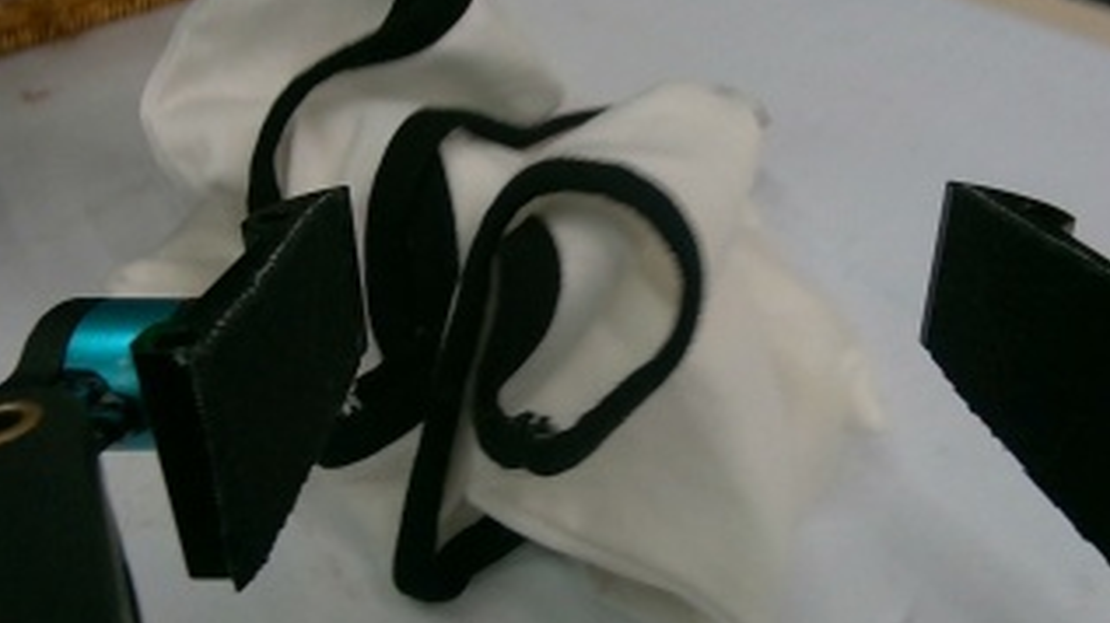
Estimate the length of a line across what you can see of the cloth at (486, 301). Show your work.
Physical span ≈ 17.1 cm
Edge pixels: (148, 132), (825, 471)
Apparent span = √((825 − 148)² + (471 − 132)²) = 757 px
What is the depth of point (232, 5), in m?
0.171
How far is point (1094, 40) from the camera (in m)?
0.331
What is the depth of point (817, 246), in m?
0.234
